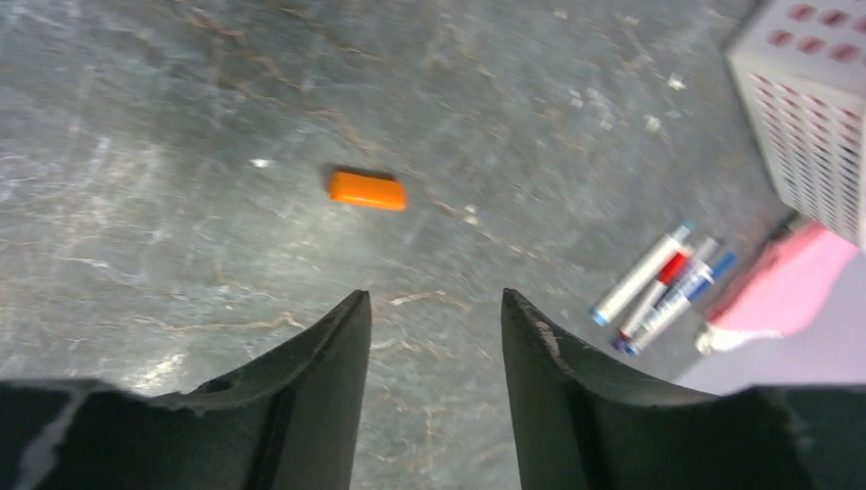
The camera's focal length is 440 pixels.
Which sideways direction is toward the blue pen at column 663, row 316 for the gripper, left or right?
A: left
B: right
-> B
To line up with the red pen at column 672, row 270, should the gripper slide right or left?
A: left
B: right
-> B
